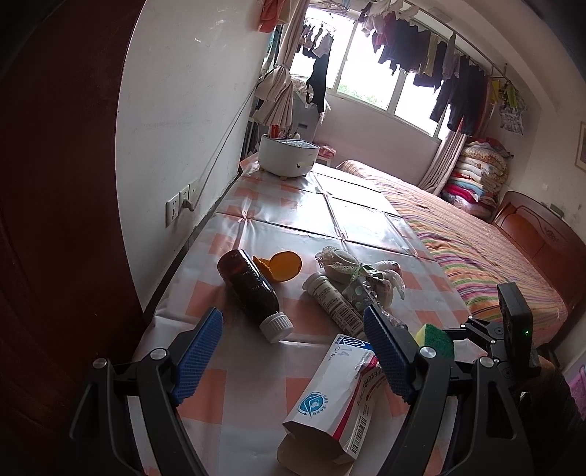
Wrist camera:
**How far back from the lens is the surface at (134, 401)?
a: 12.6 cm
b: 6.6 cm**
a

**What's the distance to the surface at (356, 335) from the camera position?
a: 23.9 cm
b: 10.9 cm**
a

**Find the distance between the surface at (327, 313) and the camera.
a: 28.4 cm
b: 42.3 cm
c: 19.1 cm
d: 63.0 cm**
a

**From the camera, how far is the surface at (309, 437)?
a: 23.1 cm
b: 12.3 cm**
b

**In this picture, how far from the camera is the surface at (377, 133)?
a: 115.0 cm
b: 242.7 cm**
b

